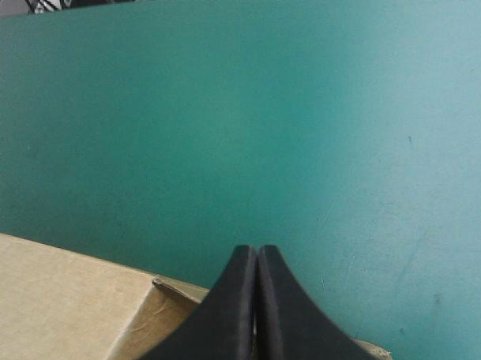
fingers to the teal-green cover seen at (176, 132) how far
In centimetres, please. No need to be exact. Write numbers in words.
forty centimetres
